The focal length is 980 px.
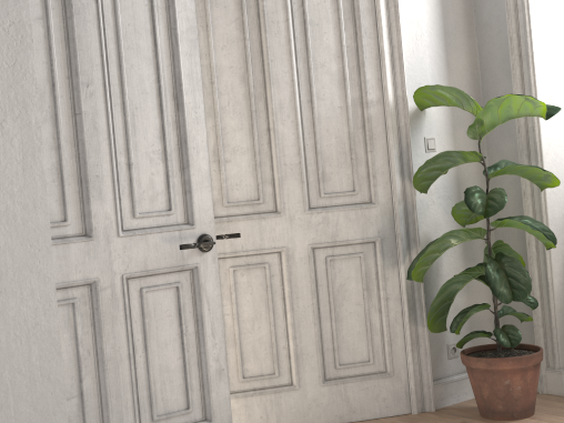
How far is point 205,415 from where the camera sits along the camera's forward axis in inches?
169

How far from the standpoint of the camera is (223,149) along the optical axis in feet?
15.6

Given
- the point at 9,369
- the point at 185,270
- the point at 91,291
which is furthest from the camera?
the point at 185,270

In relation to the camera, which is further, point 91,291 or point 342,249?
point 342,249

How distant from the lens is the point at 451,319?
5.18 metres

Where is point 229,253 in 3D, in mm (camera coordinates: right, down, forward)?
(-255, 203, 4751)

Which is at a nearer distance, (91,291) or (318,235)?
(91,291)

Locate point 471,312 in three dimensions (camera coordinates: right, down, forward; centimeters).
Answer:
(91, 49, 480)

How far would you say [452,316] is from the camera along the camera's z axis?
5189 millimetres

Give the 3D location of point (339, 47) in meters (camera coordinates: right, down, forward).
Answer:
(0.28, -0.82, 4.91)

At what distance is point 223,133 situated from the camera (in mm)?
4766

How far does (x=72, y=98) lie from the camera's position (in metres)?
3.94

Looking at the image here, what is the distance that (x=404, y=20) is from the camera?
5.04 meters

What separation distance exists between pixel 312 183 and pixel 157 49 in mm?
1128

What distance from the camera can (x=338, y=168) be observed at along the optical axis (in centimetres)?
492

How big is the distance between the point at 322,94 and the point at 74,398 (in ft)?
6.37

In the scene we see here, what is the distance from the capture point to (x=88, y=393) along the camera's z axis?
3.94 m

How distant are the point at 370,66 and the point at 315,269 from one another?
105 cm

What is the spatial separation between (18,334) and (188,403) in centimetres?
86

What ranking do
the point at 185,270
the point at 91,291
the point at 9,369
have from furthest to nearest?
1. the point at 185,270
2. the point at 91,291
3. the point at 9,369

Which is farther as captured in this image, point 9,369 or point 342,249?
point 342,249

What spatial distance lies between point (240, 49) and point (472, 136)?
47.4 inches

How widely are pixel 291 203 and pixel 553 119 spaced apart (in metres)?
1.47
